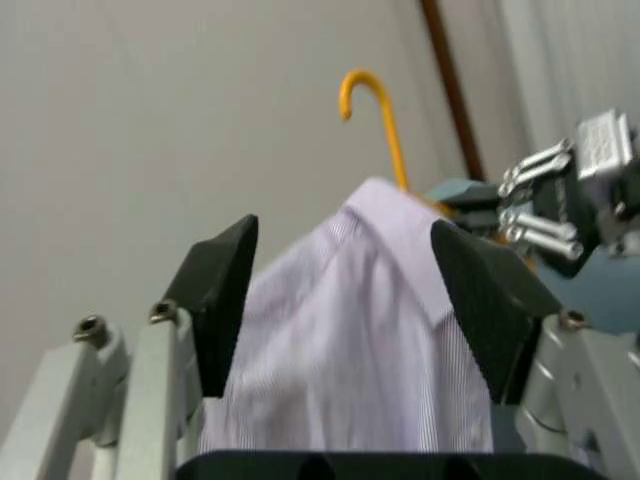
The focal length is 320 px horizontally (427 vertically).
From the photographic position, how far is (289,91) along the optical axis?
795 millimetres

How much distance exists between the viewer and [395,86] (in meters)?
0.94

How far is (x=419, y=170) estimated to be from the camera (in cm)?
98.7

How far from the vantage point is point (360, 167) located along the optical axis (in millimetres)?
896

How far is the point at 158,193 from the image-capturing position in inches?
25.71

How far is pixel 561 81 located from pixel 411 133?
49.8 cm

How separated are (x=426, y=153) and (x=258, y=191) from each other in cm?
54.2

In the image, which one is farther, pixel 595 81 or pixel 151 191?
pixel 595 81

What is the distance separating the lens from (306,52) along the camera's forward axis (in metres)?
0.81

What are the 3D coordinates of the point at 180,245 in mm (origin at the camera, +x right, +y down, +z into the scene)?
(-286, 6, 678)

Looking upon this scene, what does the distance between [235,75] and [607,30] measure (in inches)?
38.58

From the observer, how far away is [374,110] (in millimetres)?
910

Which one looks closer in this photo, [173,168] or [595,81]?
[173,168]

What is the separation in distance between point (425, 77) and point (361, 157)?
30.6 cm

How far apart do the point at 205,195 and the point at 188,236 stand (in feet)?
0.25

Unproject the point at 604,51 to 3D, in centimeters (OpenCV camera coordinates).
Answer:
(79.0, -39.2, 88.5)

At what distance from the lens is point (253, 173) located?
2.485 ft

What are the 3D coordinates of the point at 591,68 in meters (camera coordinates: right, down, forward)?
(0.790, -0.374, 0.926)

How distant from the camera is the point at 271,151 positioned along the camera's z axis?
777 millimetres

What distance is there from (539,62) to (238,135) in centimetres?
96.3
